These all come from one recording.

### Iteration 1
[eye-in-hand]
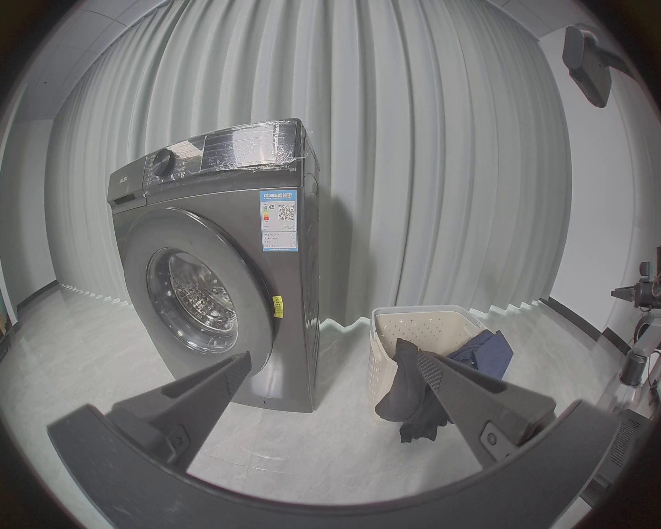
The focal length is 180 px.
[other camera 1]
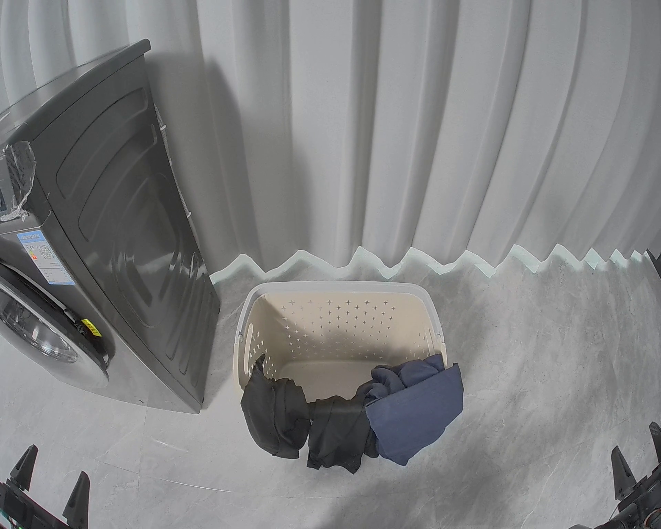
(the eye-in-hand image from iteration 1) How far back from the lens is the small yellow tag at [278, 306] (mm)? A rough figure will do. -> 363
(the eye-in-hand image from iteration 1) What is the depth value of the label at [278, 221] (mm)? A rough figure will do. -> 305

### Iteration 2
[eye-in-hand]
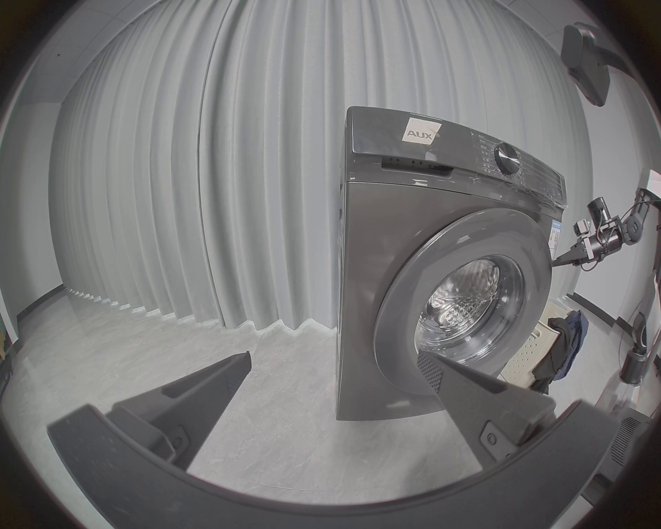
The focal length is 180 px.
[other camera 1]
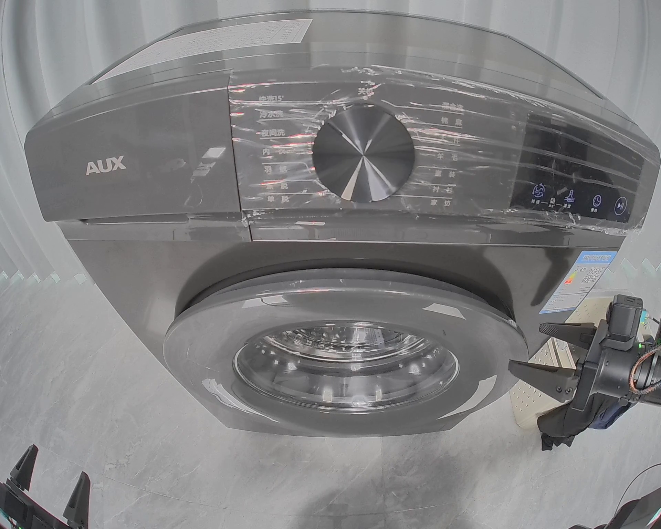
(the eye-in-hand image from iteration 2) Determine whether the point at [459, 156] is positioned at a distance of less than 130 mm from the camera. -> nope
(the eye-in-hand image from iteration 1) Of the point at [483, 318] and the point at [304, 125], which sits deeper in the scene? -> point at [483, 318]
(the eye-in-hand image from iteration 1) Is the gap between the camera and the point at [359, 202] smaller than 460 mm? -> nope
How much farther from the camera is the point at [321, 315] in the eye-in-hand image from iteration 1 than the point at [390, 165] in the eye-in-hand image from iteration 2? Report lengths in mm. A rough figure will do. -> 758
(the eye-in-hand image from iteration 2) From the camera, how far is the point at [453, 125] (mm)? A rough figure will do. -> 212
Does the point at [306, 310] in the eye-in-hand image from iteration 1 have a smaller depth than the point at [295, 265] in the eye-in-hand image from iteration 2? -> yep
